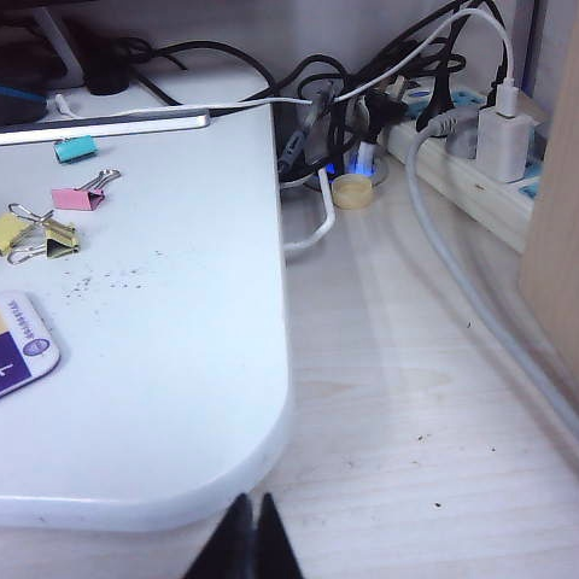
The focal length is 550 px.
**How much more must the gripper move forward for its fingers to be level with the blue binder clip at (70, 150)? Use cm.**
30.7

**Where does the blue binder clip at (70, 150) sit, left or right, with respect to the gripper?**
left

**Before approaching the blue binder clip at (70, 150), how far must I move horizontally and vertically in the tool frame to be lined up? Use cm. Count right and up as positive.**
-16.2, -3.6

